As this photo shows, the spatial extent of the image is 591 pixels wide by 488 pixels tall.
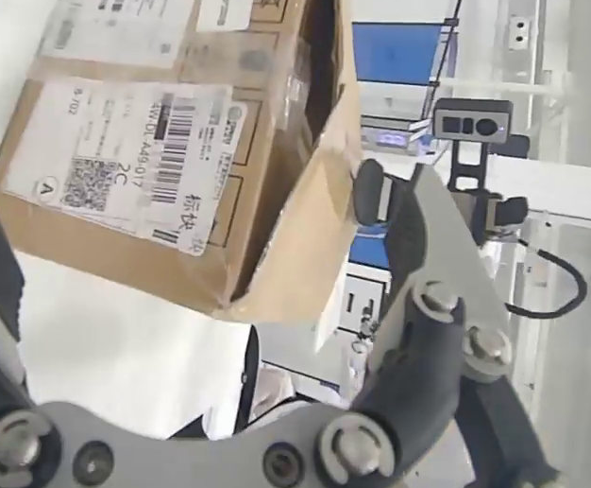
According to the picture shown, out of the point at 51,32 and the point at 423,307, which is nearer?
the point at 423,307

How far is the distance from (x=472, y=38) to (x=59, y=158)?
19.204 ft

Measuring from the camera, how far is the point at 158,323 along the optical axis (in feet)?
1.707

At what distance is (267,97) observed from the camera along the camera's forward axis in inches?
8.41

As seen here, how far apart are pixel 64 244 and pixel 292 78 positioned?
0.146 meters

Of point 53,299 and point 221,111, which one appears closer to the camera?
point 221,111

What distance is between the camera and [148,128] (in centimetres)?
22.2

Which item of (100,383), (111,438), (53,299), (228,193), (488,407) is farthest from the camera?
(100,383)

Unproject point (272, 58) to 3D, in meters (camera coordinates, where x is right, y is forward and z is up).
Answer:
(-0.009, 0.216, 0.091)

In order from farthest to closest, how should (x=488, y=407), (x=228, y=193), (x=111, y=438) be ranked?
(x=228, y=193), (x=488, y=407), (x=111, y=438)

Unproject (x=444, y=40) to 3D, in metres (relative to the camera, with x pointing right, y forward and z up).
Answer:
(1.392, 4.282, 1.873)

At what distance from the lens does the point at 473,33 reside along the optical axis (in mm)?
5176

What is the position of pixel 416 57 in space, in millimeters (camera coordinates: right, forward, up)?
(1256, 4714, 1893)

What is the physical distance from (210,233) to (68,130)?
10.6 centimetres

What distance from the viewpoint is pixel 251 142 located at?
21.3 centimetres

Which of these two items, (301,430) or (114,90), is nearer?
(301,430)

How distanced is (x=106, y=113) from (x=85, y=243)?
0.236 feet

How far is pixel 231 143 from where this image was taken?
0.702 ft

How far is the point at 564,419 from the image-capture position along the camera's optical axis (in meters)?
5.888

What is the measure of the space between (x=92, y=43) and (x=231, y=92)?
9.9 centimetres

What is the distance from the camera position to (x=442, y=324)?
0.090 metres

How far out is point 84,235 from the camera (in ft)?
0.726

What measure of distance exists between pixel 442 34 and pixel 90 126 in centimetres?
462.1
